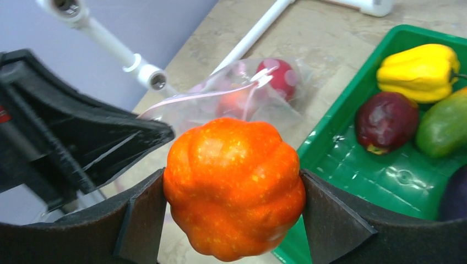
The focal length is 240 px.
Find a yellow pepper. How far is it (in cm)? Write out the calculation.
Location: (417, 72)
Endpoints: (412, 48), (429, 103)
Apparent size = √((429 - 412)² + (103 - 48)²) = 58 px
Actual size ≈ 7.8 cm
Distance = focal length × actual size / apparent size = 240 × 7.8 / 58 = 32.3 cm
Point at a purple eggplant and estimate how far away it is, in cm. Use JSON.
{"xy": [452, 204], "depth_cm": 25.1}
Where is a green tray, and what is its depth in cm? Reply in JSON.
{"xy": [397, 181], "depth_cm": 32.3}
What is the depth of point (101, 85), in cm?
54.0
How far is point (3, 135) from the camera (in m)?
0.13
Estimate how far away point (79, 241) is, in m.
0.06
